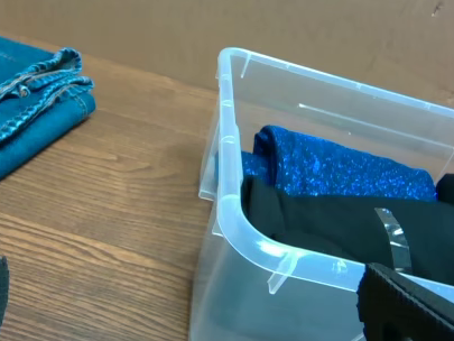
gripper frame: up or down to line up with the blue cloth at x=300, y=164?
Down
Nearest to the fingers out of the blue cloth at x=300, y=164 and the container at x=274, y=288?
The container
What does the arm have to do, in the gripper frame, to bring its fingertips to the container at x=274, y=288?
Right: 4.3 cm / down: 5.8 cm / forward: 5.0 cm
